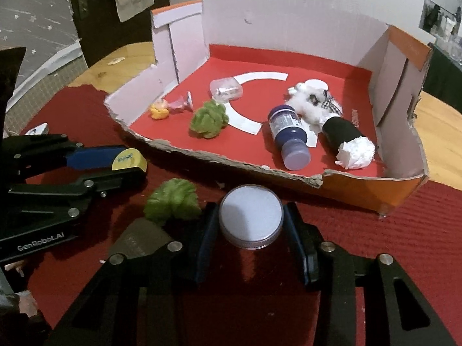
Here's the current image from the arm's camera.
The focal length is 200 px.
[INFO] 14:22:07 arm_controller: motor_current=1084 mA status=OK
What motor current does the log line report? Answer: 1084 mA
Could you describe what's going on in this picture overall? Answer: A robot's black gripper is positioned around a round, pale-topped object on a dark red cloth, with another robot arm visible at the left. Behind it is an open box with a red inside, holding a small bottle, a crumpled green item and several other small things.
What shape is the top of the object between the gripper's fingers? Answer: Round, like a disc
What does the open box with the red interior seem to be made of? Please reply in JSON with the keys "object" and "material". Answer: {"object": "open box", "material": "cardboard"}
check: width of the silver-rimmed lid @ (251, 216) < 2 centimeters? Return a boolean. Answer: False
